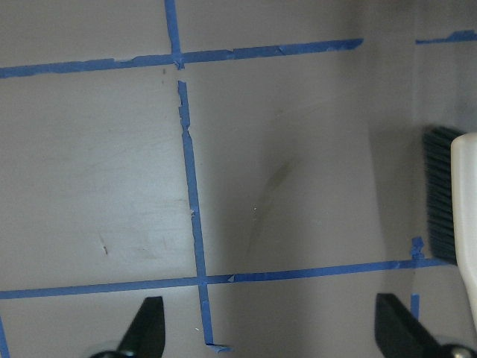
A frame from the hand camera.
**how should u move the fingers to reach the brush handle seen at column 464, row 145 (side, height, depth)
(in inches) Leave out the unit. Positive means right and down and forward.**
(7.5, -2.8, 6.5)

